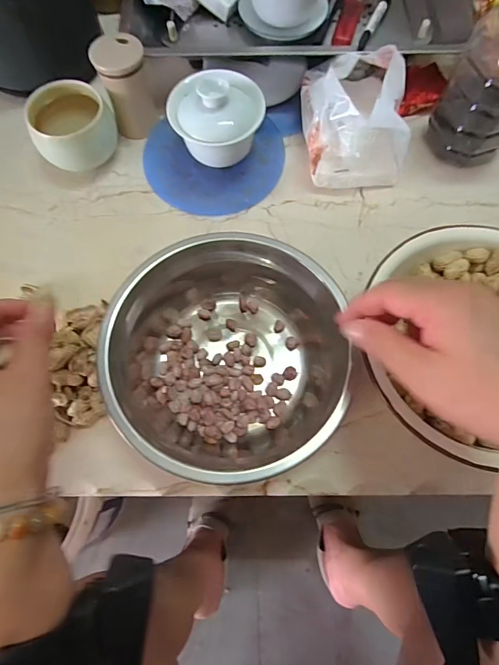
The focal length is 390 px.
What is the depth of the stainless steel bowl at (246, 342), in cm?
32.9
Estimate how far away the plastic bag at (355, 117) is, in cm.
40.0
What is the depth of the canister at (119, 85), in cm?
40.0
